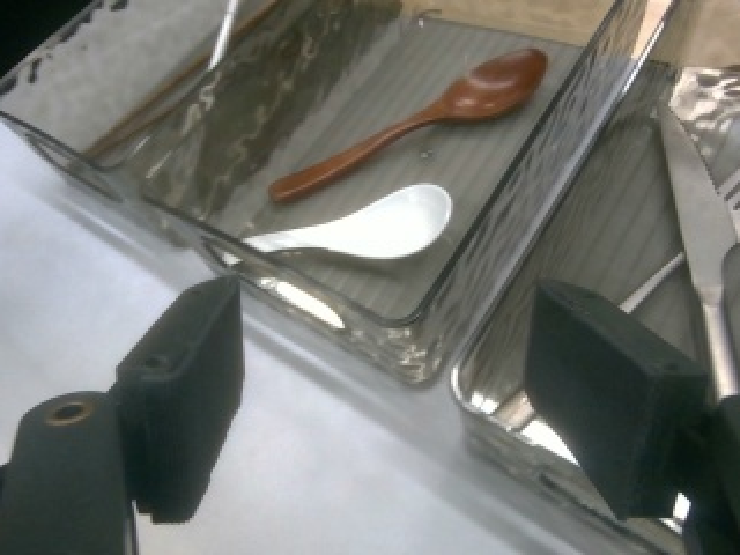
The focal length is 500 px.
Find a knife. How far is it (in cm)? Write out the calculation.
Position in the image: (708, 237)
Edges: (684, 252), (736, 241)
Size in the image = √((736 − 684)² + (252 − 241)²) = 53 px
True size ≈ 2.4 cm
Distance = focal length × true size ÷ size in the image = 500 × 2.4 ÷ 53 = 22.6 cm
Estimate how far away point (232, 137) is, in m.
0.305
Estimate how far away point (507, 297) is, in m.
0.169
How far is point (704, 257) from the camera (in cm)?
22.9
